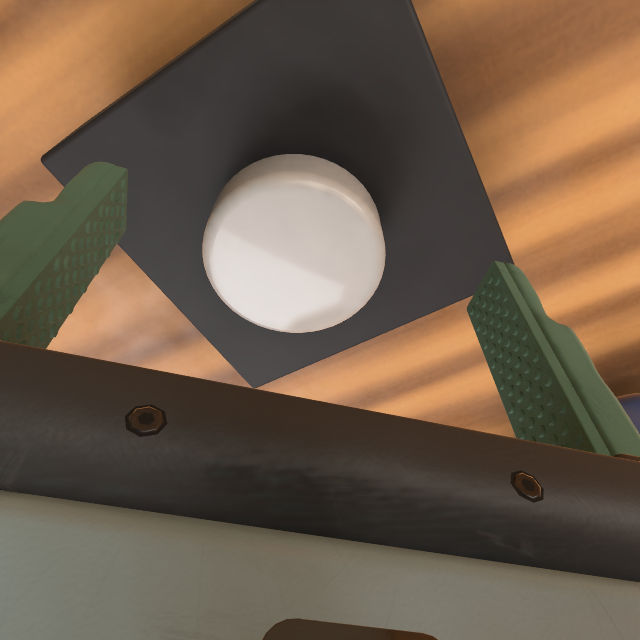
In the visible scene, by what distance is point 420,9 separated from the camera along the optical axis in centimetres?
19.3

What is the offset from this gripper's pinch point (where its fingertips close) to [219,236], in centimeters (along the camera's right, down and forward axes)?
(-2.9, -0.3, 0.2)

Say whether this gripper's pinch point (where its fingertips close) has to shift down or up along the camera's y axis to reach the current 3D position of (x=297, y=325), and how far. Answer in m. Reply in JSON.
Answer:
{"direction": "down", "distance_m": 0.025}

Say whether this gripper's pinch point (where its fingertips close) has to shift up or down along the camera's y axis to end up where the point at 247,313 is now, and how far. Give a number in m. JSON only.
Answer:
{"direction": "down", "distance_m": 0.021}

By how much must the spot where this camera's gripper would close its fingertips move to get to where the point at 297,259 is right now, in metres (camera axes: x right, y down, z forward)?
(-0.005, 0.004, 0.007)

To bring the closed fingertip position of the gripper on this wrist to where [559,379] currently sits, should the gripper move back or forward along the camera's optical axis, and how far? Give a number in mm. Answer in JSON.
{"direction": "back", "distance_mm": 39}

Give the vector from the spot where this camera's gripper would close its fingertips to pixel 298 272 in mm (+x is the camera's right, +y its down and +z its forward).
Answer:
(-5, 8, 10)

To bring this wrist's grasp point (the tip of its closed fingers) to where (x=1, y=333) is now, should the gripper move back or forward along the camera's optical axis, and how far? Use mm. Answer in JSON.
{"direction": "back", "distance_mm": 68}

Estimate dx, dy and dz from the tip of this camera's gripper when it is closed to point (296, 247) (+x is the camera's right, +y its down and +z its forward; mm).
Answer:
(-5, 0, 4)

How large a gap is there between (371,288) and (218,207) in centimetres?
5.6

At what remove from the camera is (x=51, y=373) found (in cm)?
6.0

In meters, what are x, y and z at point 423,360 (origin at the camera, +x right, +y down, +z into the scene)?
(0.064, 0.025, 0.306)

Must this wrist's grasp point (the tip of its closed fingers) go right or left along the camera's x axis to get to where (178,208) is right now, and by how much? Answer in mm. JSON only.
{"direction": "left", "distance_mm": 50}

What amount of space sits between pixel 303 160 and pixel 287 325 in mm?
56

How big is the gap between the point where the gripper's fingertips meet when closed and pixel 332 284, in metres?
0.02

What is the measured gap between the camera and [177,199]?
0.581ft

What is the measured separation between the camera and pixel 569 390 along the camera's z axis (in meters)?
0.11

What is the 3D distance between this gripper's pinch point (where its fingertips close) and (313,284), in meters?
0.02

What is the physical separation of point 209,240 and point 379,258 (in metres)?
0.05

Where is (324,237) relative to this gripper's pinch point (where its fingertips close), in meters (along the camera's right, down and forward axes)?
(0.003, -0.003, 0.002)
